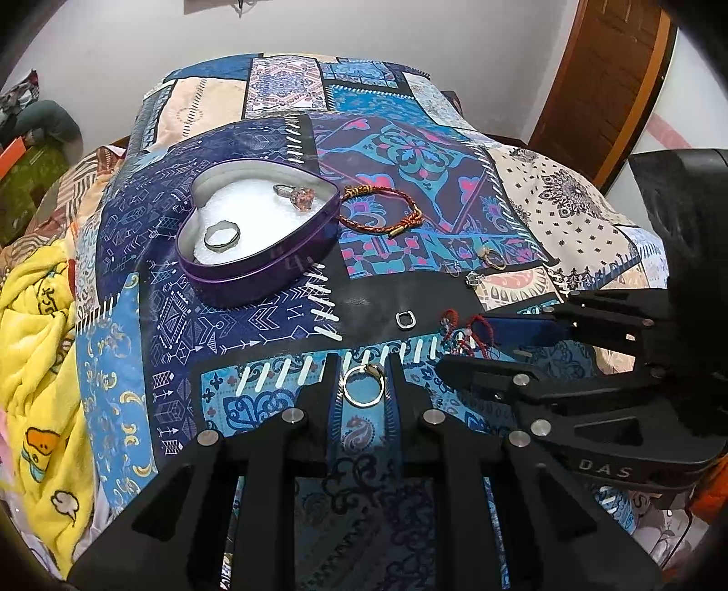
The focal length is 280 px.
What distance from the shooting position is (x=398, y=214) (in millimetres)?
200

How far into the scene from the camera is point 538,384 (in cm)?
8.8

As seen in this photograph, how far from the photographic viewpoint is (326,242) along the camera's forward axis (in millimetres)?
167

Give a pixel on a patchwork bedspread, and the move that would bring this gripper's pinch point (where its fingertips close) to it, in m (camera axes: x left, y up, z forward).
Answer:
(410, 159), offset (-0.041, 0.156, 0.101)

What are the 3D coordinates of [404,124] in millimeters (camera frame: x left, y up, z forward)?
(-47, 201, 287)

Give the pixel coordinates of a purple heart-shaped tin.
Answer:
(255, 273)

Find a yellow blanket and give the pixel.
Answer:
(32, 341)

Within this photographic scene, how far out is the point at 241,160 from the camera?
0.165m

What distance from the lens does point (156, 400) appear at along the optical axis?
11.6 centimetres

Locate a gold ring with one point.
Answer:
[363, 385]

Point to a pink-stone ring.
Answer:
(298,197)

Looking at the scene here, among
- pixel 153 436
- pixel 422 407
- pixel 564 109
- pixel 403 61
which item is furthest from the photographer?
pixel 564 109

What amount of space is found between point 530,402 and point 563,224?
0.247 metres

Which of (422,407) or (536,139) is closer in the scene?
(422,407)

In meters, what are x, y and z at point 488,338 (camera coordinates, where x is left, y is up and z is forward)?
(-0.073, -0.027, 0.153)

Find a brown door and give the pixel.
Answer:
(605, 77)

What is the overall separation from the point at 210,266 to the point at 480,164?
10.79 inches

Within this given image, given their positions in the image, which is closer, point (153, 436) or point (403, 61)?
point (153, 436)

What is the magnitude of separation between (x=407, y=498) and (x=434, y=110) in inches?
28.26

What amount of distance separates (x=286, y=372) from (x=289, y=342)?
16 mm

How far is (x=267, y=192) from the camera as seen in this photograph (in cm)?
16.2

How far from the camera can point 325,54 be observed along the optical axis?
3.203ft

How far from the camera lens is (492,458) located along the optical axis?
2.42 inches
